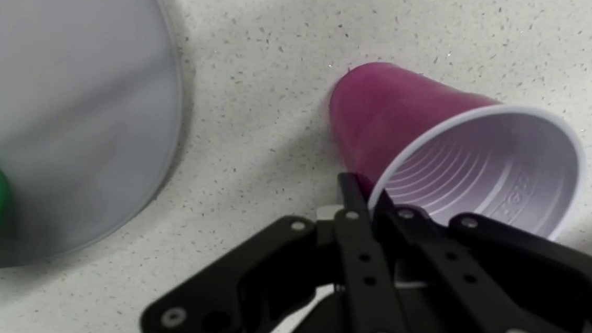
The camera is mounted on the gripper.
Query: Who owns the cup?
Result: The photo can't show who owns it.
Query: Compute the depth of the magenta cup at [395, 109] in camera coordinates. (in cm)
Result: 15.6
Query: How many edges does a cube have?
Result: Twelve edges.
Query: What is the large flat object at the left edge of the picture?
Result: It is a round grey plate.
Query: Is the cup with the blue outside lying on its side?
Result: It's on its side, but its outside is magenta, not blue.
